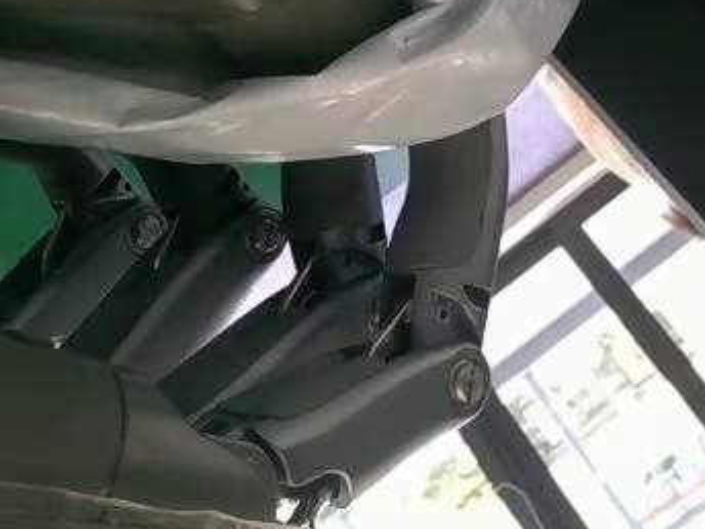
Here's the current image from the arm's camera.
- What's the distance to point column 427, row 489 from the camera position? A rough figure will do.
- I'd estimate 3.4 m.
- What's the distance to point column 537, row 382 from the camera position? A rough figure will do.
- I'd estimate 3.3 m.
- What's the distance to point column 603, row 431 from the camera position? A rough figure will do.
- I'd estimate 3.1 m.
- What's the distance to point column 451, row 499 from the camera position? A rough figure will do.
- I'd estimate 3.4 m.
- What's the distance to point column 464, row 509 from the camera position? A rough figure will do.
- I'd estimate 3.3 m.
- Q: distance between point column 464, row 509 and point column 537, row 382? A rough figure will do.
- It comes to 0.5 m.
